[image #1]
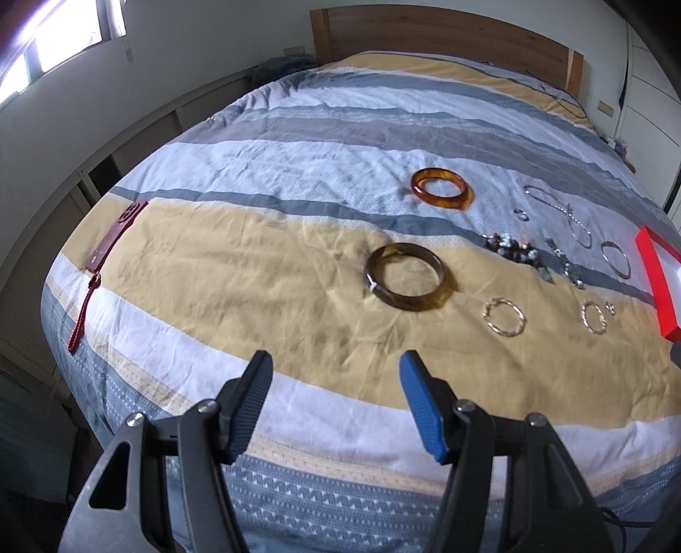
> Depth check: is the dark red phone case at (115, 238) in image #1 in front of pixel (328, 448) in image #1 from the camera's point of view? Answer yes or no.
no
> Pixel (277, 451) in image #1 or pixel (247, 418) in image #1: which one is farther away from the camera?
pixel (277, 451) in image #1
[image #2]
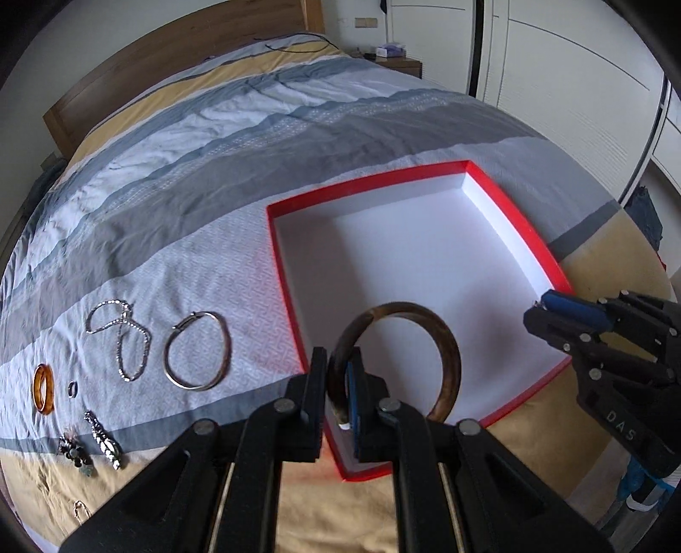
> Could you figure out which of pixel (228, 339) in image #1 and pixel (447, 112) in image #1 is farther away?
pixel (447, 112) in image #1
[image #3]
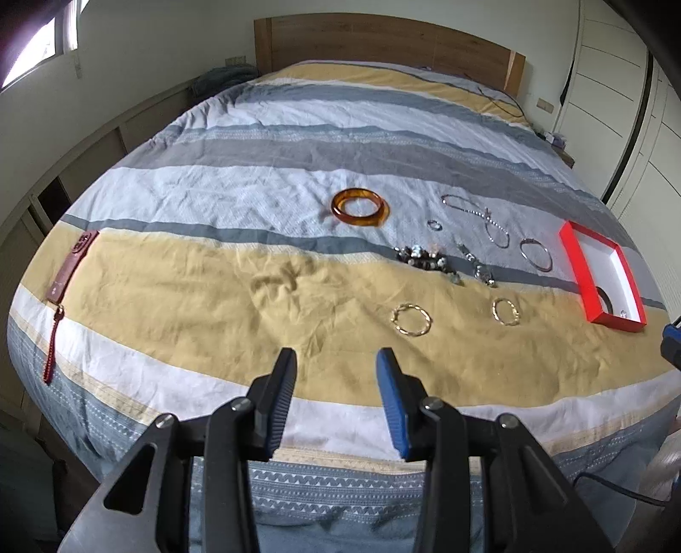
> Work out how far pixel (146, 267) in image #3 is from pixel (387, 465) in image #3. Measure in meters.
approx. 0.359 meters
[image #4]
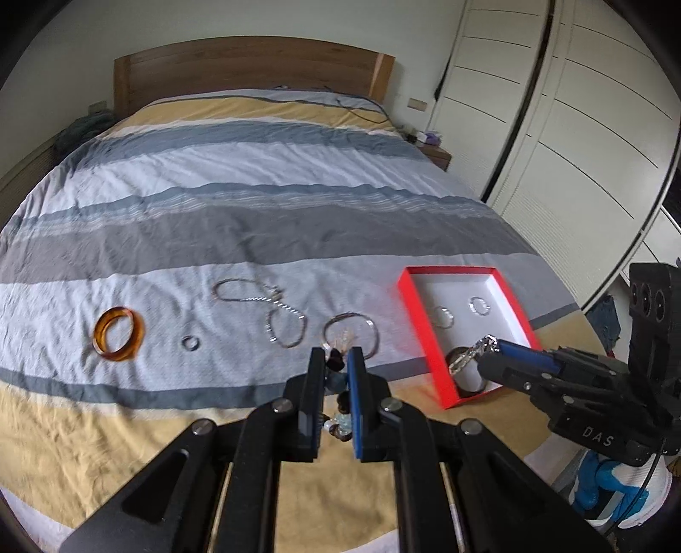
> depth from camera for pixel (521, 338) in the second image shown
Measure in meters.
approx. 0.169 meters
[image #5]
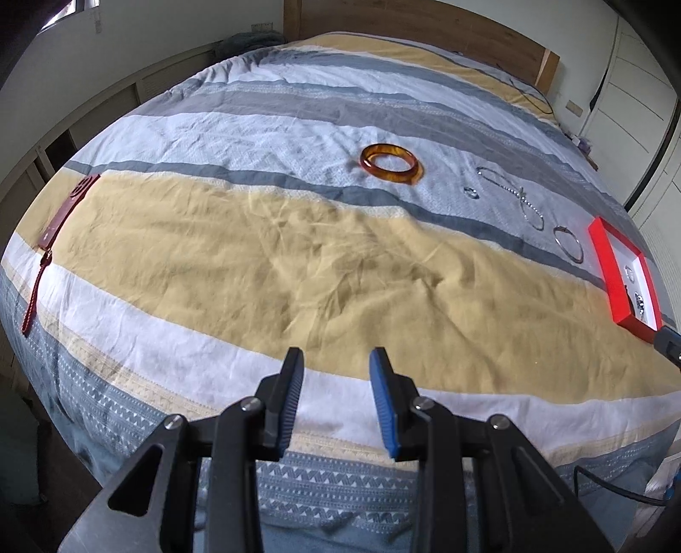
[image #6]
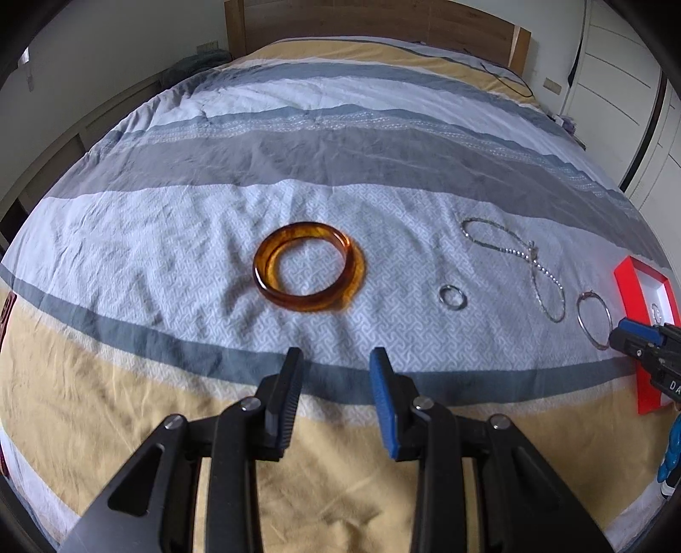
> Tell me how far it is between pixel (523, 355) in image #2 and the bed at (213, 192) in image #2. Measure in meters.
approx. 0.374 meters
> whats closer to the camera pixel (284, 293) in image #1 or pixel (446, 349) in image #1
pixel (446, 349) in image #1
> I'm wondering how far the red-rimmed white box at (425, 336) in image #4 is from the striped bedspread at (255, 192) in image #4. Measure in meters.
approx. 0.432 meters
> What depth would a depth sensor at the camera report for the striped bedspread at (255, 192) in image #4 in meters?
approx. 0.507 meters
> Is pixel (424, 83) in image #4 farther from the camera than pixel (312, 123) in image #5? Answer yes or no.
yes
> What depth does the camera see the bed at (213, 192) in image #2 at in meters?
approx. 0.291 meters
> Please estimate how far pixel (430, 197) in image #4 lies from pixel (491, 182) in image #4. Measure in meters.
approx. 1.054 meters
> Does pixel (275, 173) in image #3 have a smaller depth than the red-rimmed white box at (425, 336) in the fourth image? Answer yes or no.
no
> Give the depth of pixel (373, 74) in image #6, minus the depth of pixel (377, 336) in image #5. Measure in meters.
0.430 meters
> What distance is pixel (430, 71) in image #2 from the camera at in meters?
approx. 1.101 meters
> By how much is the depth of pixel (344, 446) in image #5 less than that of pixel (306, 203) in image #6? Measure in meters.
0.090 meters
